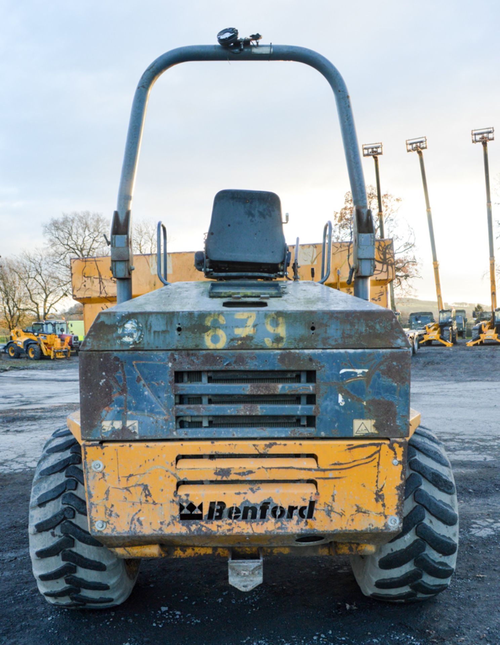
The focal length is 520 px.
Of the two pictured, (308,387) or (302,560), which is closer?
(308,387)

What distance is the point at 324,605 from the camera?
2801 millimetres

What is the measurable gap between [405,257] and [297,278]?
109 ft

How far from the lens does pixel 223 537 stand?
2182 millimetres

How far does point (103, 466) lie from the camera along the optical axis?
7.07ft

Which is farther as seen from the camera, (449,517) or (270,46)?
(270,46)

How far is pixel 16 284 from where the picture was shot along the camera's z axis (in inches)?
1767

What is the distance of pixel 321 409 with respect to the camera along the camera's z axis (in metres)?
2.16

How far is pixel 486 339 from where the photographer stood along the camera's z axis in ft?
88.7

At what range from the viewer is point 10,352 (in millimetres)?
29438

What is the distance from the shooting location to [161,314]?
84.9 inches

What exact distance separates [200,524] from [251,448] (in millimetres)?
376

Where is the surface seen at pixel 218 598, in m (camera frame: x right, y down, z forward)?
(-0.17, 1.53, 2.91)

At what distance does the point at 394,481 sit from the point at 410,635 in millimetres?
911

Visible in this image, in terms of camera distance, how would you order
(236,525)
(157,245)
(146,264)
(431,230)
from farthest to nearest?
(431,230) > (146,264) > (157,245) > (236,525)

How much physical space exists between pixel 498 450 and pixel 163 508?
515 cm

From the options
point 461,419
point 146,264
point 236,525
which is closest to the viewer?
point 236,525

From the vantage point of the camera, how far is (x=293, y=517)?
2162 millimetres

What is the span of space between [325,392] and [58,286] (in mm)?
44708

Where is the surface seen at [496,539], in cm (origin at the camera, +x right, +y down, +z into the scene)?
(172, 152, 367)

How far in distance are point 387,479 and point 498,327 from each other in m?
28.5

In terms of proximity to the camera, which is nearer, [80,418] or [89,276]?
[80,418]

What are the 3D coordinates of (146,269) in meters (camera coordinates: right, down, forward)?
(-1.18, -0.60, 5.98)
